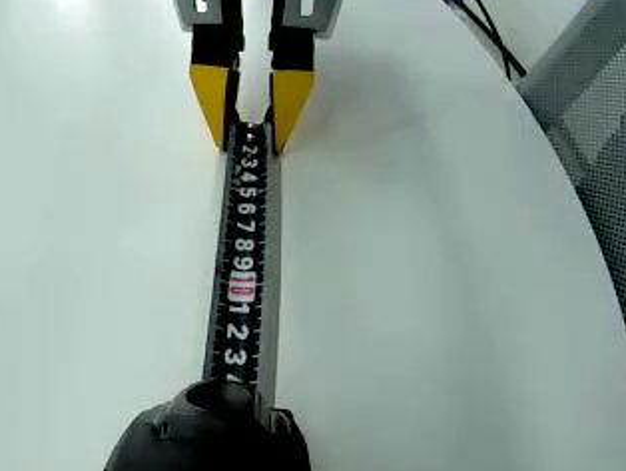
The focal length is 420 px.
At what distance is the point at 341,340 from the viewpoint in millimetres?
175

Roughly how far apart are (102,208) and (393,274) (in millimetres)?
151

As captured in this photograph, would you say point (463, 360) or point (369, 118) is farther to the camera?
point (369, 118)

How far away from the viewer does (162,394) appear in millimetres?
150

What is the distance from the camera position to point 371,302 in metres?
0.188

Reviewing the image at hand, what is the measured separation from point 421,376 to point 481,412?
1.30 inches

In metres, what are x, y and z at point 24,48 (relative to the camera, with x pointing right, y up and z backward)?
(-0.269, 0.206, -0.326)

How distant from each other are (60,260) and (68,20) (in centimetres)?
34.0

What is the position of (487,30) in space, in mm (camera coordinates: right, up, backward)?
(1233, 1371, -2429)

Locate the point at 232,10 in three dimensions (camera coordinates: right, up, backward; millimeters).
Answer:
(-35, 121, -202)

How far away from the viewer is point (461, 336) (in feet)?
0.603

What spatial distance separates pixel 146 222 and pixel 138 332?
0.061m

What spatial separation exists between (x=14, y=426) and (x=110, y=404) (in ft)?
0.148

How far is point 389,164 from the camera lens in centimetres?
24.5

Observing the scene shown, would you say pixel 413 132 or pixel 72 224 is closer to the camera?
pixel 72 224

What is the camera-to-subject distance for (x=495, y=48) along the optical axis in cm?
231.5

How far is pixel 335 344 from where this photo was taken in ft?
0.568

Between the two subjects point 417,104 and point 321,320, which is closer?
point 321,320

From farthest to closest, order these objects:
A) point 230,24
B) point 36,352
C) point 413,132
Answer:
point 413,132, point 230,24, point 36,352

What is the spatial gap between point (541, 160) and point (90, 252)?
0.300 metres

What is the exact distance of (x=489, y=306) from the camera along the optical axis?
0.196m

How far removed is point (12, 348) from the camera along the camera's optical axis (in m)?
0.149

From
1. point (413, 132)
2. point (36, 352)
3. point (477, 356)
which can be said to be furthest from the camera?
point (413, 132)
